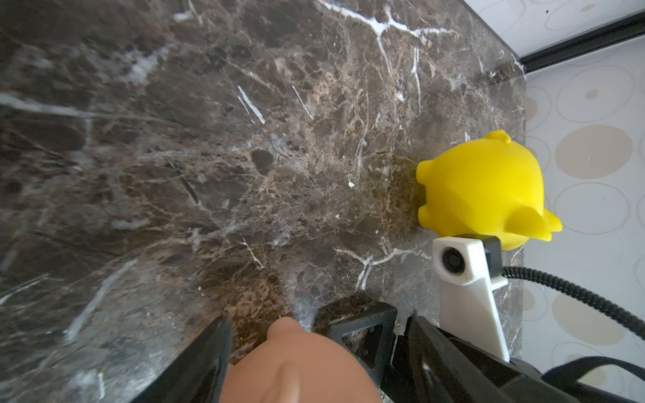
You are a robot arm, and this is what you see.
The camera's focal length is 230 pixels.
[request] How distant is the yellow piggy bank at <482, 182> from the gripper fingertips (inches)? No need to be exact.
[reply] approx. 8 inches
